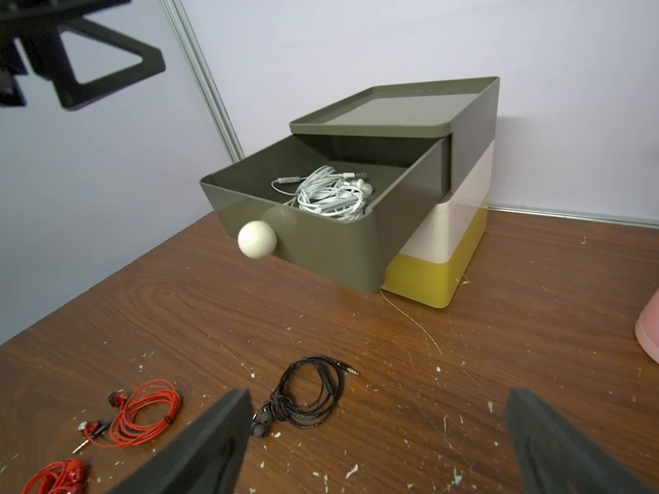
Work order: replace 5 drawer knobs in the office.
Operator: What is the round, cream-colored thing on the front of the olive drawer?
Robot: It is the drawer's knob.
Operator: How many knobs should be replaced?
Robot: 5 knobs
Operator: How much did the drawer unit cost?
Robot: Can't tell from the photo.
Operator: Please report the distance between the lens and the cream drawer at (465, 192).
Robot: About 299mm.
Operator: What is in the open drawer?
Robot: A bundle of white cabled earphones is in the open drawer.
